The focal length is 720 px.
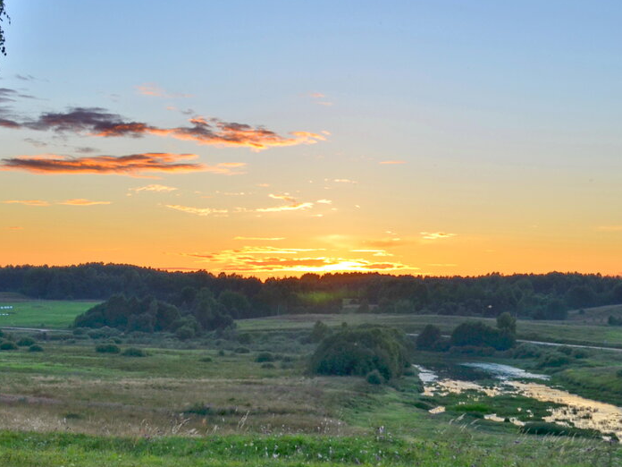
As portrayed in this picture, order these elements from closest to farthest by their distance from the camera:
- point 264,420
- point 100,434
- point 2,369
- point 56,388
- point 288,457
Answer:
point 288,457 < point 100,434 < point 264,420 < point 56,388 < point 2,369

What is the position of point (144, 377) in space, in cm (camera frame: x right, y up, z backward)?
(-1742, -1513, -7513)

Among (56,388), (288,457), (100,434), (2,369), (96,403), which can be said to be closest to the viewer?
(288,457)

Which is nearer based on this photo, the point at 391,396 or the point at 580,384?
the point at 391,396

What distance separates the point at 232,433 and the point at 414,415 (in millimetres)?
31530

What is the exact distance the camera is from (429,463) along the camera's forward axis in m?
17.6

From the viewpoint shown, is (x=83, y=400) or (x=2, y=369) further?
(x=2, y=369)

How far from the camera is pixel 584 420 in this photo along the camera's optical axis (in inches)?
2007

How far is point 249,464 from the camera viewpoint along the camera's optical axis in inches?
637

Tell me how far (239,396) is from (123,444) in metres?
39.2

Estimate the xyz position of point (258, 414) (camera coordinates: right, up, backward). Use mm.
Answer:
(-3371, -11704, -46166)

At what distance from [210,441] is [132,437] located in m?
2.26

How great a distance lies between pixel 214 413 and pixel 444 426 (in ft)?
49.9

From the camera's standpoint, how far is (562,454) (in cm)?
2059

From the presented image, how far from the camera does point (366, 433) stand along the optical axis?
2854 centimetres

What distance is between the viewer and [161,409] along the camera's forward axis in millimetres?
49641

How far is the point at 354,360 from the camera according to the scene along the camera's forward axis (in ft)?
257

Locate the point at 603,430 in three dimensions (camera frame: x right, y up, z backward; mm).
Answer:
(19237, -12955, -46698)

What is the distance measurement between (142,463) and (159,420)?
90.9ft

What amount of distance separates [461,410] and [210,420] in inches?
898

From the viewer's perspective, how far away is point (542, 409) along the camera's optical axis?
5672 centimetres

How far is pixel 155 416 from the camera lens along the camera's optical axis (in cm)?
4464

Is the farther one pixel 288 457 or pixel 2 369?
pixel 2 369
